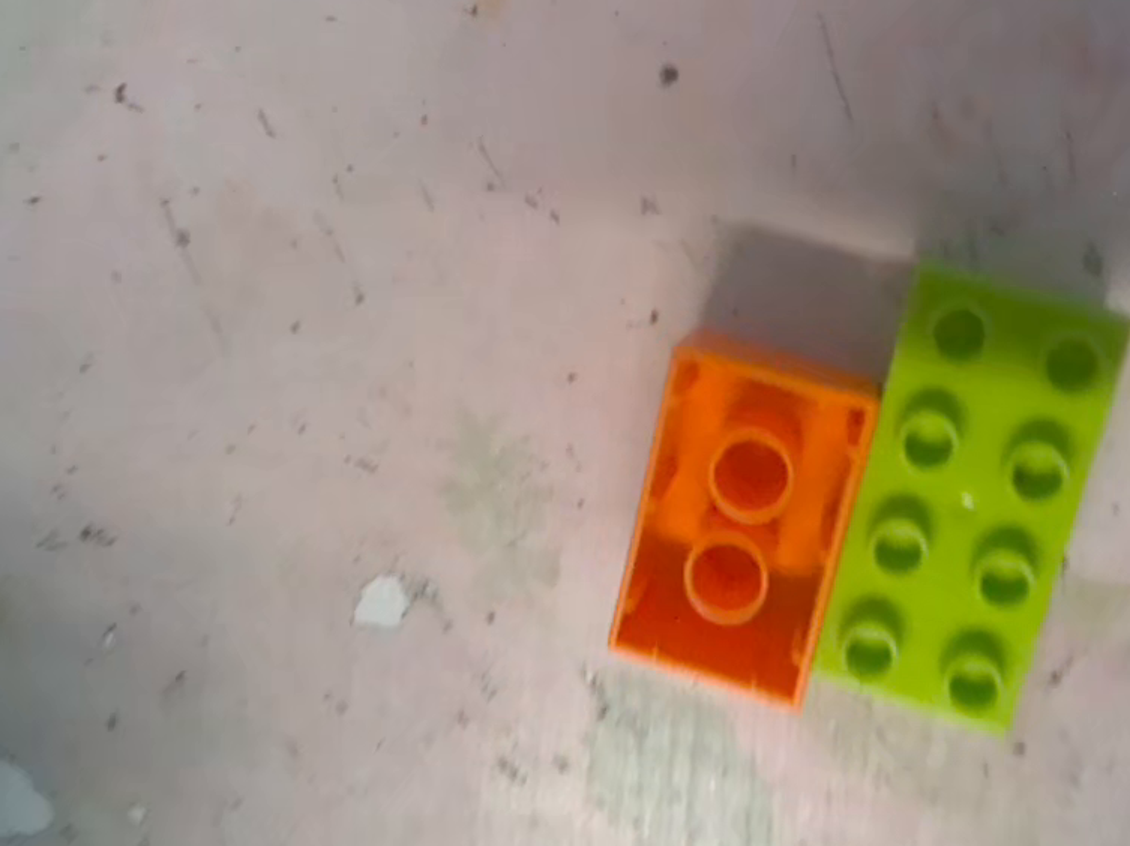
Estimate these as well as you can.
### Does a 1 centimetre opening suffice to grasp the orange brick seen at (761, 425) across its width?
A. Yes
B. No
B

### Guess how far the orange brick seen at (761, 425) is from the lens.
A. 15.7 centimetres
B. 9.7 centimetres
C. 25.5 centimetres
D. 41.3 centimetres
A

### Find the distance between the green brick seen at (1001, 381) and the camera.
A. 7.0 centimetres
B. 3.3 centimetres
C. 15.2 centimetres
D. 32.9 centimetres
C

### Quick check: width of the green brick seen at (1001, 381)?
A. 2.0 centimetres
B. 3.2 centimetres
B

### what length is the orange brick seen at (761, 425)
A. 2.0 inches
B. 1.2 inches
A

